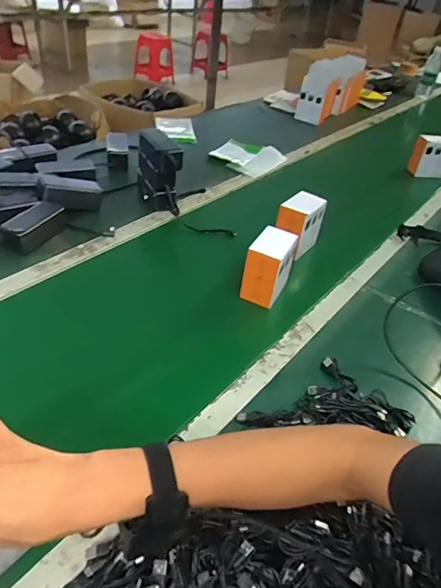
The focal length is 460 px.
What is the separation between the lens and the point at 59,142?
201.3 centimetres

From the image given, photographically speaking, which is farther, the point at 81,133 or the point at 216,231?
the point at 81,133

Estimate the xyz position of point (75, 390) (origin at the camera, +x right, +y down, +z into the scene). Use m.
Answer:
(-0.349, 0.232, 1.098)

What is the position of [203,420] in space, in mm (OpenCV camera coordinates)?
(-24, 174, 626)

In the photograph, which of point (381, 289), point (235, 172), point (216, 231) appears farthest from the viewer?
point (235, 172)

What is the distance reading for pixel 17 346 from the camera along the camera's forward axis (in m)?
1.054

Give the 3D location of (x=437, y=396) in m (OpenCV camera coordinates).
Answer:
(0.333, 0.156, 0.697)

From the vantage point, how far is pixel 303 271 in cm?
99.7

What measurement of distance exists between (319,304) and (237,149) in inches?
27.47

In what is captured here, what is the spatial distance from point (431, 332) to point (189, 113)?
194.1 cm

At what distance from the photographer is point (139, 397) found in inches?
43.45

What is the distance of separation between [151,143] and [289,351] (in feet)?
1.866

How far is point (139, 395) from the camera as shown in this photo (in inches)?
43.41

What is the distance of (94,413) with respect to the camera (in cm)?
111.2

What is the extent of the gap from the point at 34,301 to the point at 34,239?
0.648 ft

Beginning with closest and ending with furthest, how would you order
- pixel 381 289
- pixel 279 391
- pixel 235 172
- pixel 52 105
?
pixel 279 391 → pixel 381 289 → pixel 235 172 → pixel 52 105

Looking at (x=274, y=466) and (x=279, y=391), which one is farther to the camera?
(x=279, y=391)

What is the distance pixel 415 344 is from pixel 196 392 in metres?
0.506

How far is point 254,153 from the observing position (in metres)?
1.364

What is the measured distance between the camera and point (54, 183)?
948 millimetres

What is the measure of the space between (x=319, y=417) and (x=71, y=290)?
0.651 m

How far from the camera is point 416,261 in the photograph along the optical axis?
97.6 cm

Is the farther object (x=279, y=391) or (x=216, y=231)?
(x=216, y=231)
